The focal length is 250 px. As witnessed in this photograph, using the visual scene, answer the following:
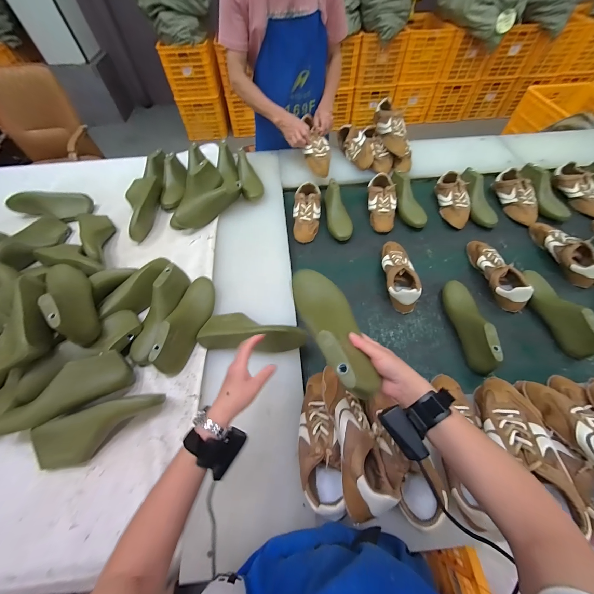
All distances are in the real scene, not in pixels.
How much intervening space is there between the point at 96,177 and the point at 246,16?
877 millimetres

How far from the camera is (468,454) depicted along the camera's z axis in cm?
31.9

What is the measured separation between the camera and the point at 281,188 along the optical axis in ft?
3.335

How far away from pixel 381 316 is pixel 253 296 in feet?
1.244

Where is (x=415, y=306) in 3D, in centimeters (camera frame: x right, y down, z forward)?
(34.9, 2.9, 74.8)

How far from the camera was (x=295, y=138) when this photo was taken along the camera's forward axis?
95.1 centimetres

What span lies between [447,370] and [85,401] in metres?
0.852

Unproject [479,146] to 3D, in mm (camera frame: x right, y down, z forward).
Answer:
(859, -706, 1194)

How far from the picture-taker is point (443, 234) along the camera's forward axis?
0.913 m

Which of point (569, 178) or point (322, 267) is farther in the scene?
point (569, 178)

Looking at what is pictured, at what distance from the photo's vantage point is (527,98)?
1576 mm

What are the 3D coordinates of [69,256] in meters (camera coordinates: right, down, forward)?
(-0.658, -0.116, 0.735)

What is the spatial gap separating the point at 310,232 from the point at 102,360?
0.678m

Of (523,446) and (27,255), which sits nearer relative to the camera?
(523,446)

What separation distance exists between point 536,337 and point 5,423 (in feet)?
4.114

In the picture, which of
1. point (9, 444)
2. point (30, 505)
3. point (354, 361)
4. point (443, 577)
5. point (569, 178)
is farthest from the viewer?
point (569, 178)

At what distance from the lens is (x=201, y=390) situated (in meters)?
0.584

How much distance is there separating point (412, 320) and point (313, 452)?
1.498 ft

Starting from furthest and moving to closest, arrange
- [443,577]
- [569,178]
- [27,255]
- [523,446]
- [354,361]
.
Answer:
[569,178] → [27,255] → [443,577] → [523,446] → [354,361]

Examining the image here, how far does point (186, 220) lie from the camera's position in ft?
2.774

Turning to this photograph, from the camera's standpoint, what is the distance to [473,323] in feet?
2.064

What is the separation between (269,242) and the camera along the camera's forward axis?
81.3cm

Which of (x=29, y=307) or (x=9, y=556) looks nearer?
(x=9, y=556)
